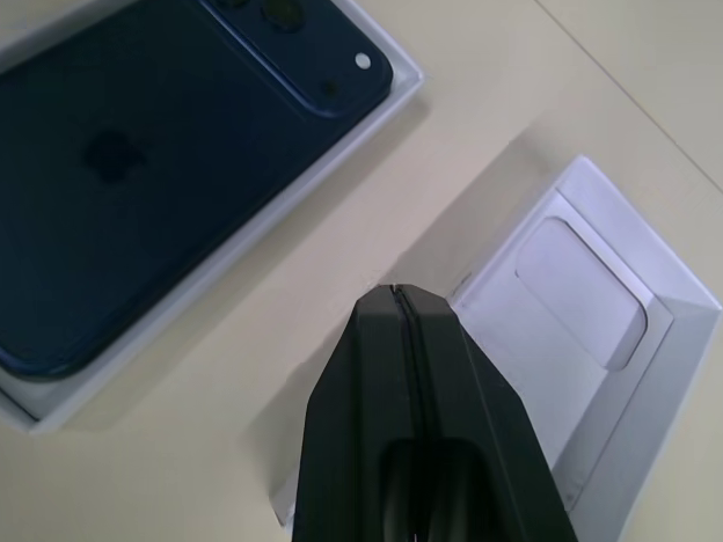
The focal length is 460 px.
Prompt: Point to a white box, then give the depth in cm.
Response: [401, 89], 19.6 cm

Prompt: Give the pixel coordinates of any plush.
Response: This photo doesn't show any plush.

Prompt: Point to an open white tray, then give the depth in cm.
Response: [673, 306], 21.4 cm

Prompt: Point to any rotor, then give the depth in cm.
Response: I can't find the rotor in this picture.

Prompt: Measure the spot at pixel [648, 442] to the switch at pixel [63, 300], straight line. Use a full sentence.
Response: I don't see a switch.

